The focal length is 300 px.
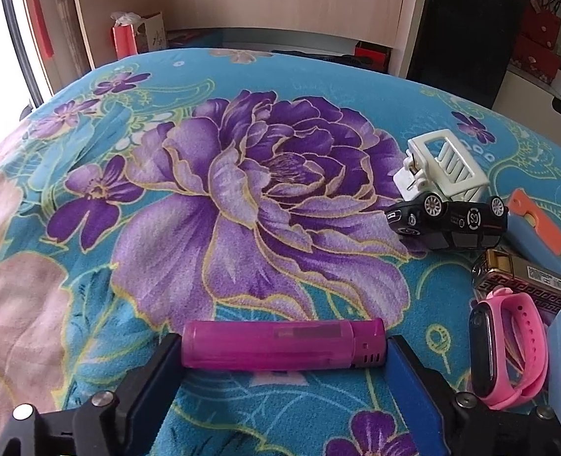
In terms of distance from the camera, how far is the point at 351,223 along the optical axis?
163 mm

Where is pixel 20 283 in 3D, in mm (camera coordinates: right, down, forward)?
(-149, 27, 124)

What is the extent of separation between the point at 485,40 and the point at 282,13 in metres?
0.850

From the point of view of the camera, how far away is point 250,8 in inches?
44.03

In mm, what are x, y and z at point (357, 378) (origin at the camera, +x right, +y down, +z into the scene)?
(31, 60, 108)

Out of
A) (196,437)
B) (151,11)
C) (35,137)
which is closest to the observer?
(196,437)

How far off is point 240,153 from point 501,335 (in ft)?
0.602

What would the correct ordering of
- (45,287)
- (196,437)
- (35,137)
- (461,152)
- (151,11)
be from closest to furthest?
(196,437) < (45,287) < (461,152) < (35,137) < (151,11)

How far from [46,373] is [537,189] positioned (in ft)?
1.184

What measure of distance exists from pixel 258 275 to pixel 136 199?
0.090 metres

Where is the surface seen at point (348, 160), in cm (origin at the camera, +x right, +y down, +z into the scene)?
(4.5, -4.6, 19.7)

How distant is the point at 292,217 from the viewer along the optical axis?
16.2 centimetres

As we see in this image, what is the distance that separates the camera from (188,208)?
161mm

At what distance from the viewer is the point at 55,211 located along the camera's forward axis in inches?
6.17

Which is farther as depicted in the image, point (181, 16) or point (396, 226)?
point (181, 16)

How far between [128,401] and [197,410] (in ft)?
0.134

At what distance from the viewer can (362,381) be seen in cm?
10.7

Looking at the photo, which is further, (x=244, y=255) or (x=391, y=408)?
(x=244, y=255)

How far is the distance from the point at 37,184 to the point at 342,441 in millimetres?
247

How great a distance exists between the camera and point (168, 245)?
0.147 meters

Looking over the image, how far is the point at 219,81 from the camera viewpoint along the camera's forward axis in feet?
0.893

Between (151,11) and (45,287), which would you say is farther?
(151,11)

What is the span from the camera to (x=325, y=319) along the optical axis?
0.125m
